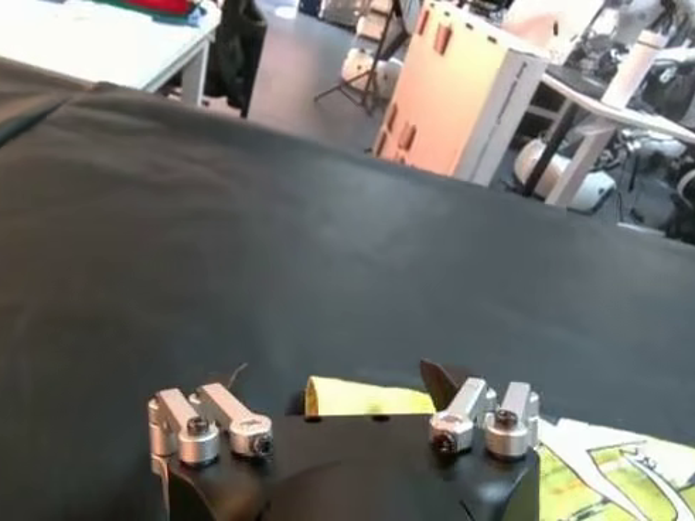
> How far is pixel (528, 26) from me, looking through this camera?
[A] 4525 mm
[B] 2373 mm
[B]
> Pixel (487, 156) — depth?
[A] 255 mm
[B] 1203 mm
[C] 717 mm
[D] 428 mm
[B]
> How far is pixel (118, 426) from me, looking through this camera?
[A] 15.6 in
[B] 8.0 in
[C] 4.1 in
[B]
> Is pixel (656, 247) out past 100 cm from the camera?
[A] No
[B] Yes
[A]
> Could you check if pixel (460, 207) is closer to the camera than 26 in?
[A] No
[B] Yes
[B]
